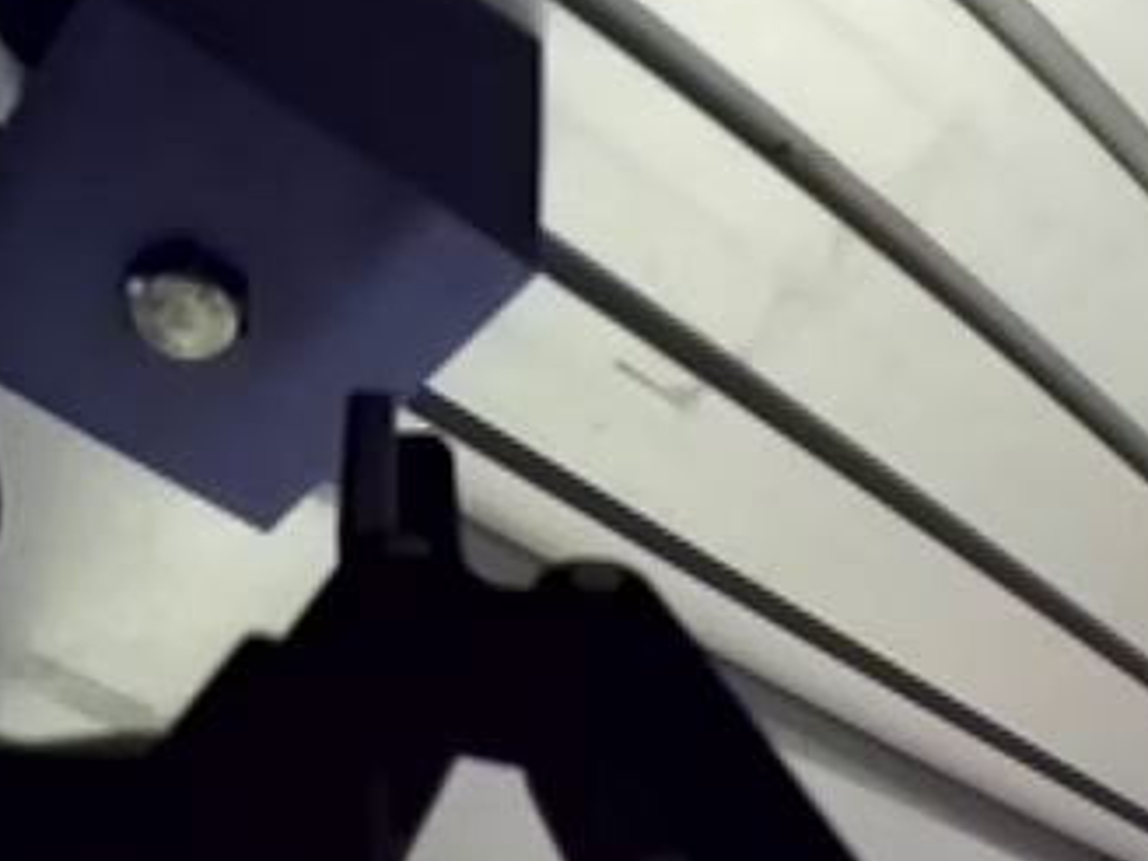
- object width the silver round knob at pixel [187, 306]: 1.9 cm
